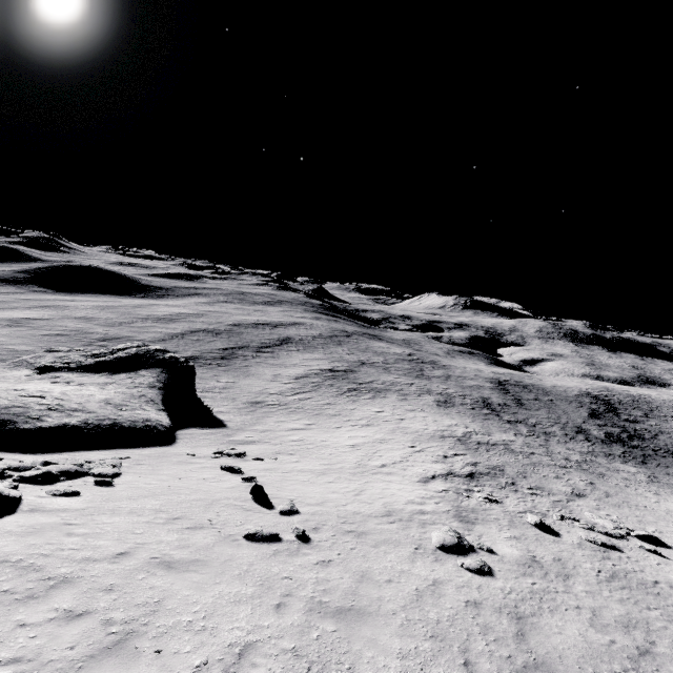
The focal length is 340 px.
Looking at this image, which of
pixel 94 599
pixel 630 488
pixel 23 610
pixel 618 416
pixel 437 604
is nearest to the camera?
pixel 23 610

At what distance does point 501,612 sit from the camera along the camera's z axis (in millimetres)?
8922

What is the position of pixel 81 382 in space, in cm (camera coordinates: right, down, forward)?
(-2288, 410, 3019)

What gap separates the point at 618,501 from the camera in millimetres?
22469

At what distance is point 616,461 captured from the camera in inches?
1433

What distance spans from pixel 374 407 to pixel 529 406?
27420 millimetres

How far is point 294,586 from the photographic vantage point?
27.7 feet

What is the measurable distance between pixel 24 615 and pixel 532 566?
14.0m

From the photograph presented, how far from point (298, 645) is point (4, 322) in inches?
3120

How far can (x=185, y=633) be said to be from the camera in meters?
6.41

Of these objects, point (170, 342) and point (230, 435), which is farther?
point (170, 342)

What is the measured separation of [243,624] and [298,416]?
89.3 feet

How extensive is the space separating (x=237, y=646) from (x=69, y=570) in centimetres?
415

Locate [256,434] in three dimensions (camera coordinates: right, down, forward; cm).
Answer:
(-643, 786, 2691)

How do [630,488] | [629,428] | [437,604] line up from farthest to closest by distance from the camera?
[629,428]
[630,488]
[437,604]

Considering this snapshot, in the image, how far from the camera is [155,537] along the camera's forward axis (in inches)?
369

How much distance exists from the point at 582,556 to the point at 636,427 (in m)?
51.4

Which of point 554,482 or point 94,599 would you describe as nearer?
point 94,599

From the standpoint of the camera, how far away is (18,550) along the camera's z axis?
770 cm

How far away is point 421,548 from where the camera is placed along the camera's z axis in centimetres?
1169

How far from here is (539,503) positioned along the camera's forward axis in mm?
19484

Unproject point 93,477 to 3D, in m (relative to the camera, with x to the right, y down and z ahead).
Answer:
(-10.05, 5.84, 13.90)

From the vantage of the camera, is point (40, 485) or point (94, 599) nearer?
point (94, 599)
